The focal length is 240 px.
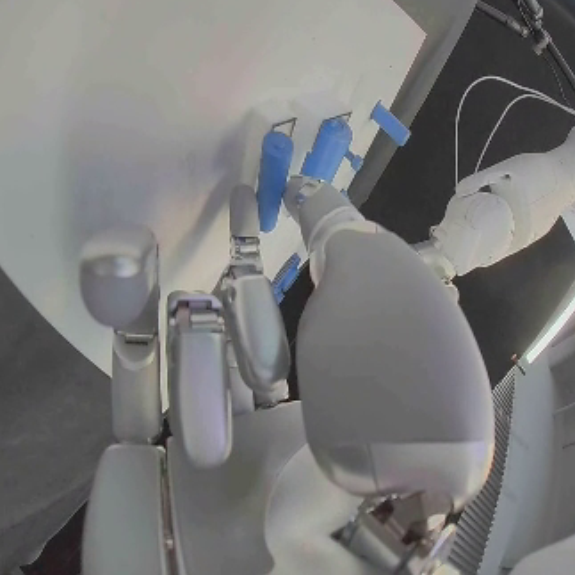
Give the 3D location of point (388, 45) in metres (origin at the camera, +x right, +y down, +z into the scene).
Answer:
(0.086, -0.162, 0.149)

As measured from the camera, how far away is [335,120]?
0.126 m

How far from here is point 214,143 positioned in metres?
0.093

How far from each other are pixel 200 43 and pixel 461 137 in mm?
738

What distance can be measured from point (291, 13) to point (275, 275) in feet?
0.889

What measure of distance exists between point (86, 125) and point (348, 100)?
0.567ft

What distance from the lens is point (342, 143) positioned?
127mm

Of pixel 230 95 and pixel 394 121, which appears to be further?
pixel 394 121

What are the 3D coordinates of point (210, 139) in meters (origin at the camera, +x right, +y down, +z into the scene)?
(-0.032, -0.049, 0.090)

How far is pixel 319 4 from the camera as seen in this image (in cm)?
7.8

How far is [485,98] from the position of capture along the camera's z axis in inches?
16.81

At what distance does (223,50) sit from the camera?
66mm

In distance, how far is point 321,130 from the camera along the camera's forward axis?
0.124 meters

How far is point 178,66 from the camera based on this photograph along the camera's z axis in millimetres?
58

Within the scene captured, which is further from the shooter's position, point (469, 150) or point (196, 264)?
point (469, 150)

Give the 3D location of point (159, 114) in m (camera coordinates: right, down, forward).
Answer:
(-0.043, -0.045, 0.064)

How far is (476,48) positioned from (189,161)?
756 millimetres

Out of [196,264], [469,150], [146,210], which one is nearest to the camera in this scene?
[146,210]

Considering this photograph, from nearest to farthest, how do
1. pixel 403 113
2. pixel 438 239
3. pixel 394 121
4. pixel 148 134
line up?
pixel 148 134, pixel 394 121, pixel 438 239, pixel 403 113

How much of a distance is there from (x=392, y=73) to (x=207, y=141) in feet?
0.717

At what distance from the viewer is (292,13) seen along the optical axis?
73 mm

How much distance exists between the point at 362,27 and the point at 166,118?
13.0 centimetres
